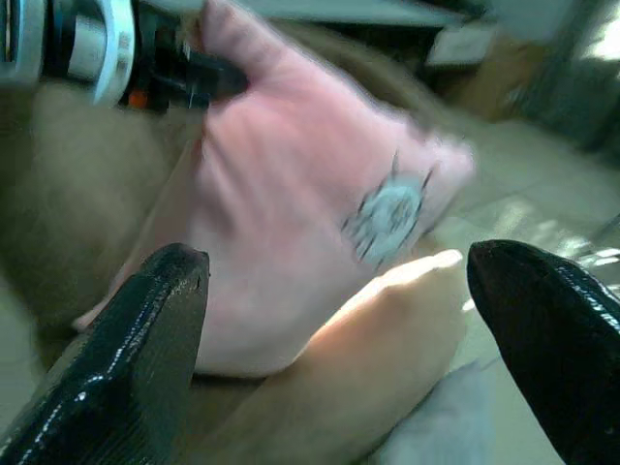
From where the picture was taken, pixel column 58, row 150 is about 53.1 centimetres away.
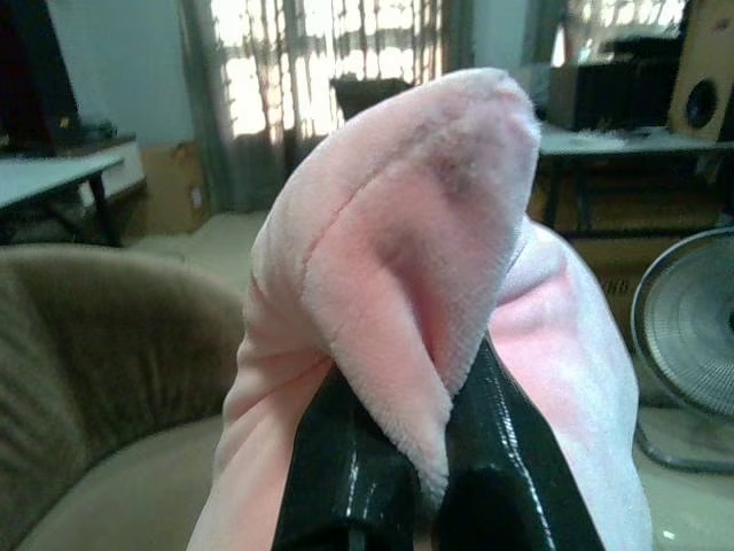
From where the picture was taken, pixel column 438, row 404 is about 5.9 centimetres away.
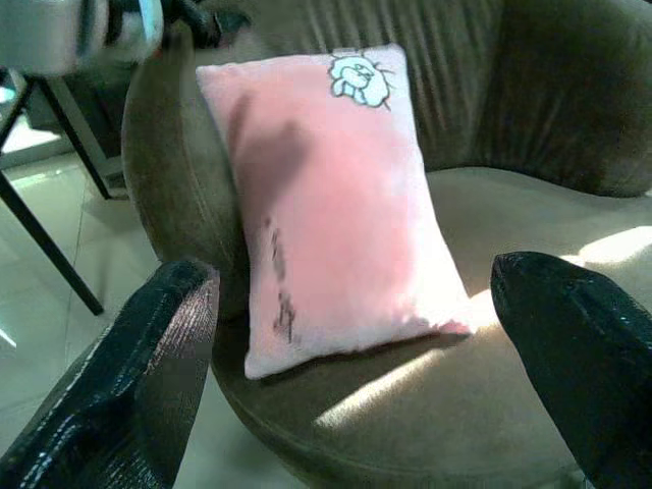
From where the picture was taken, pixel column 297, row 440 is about 47.5 centimetres away.
